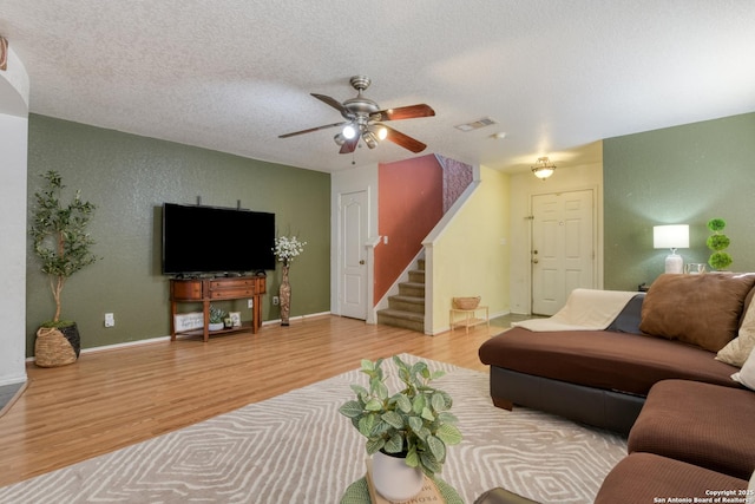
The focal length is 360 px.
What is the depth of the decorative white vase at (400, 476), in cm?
99.7
